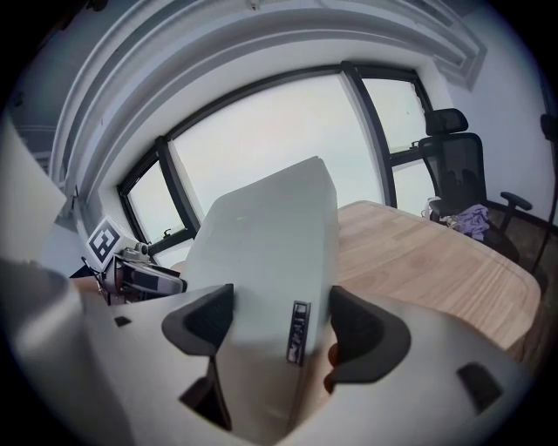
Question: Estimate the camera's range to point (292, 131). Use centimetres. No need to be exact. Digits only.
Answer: 88

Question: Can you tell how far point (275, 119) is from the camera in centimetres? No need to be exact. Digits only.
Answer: 85

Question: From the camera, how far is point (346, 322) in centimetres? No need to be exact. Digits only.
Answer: 6

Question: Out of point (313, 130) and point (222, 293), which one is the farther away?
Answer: point (313, 130)

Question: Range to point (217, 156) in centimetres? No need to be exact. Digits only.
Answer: 94

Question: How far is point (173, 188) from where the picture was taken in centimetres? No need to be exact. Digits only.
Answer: 92

